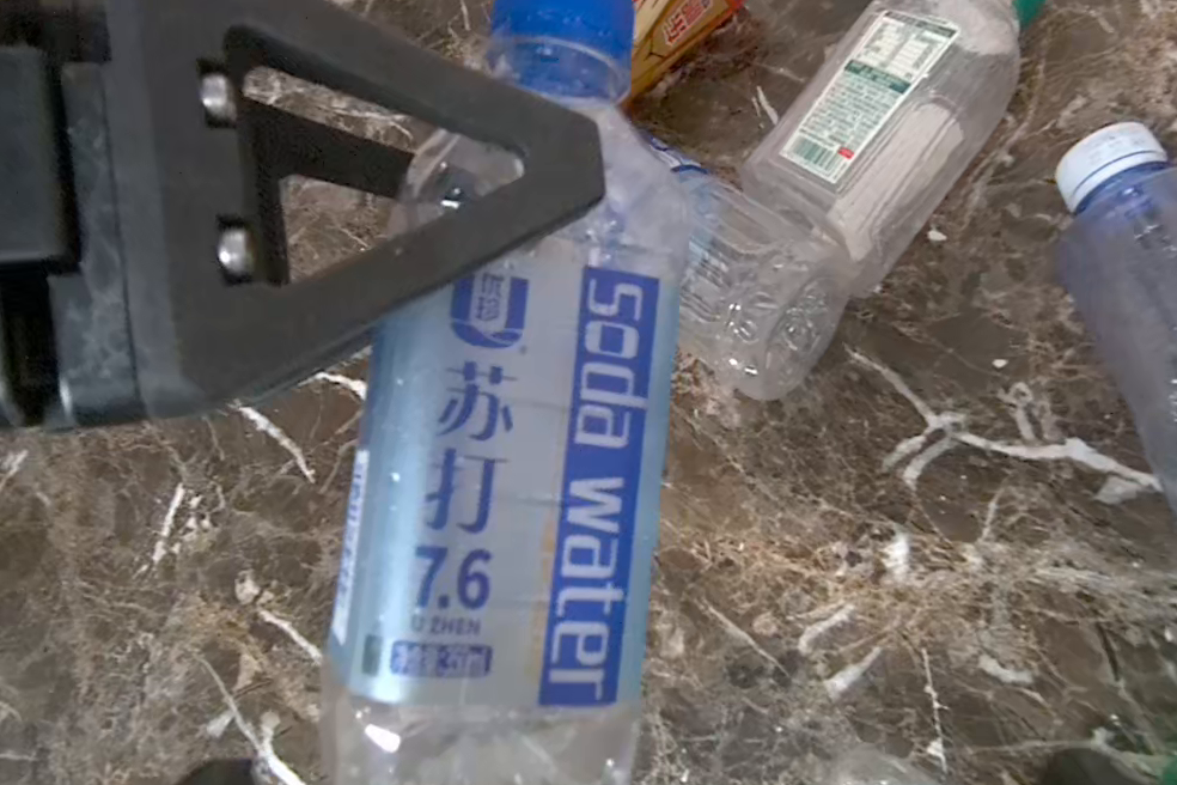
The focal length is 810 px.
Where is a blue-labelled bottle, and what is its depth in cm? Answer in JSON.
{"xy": [511, 452], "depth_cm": 14.5}
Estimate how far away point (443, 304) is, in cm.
14.2
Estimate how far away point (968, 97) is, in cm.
29.2
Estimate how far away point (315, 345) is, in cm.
12.0
